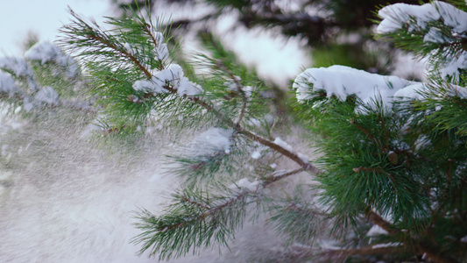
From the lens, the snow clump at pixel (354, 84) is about 71.9 centimetres away.
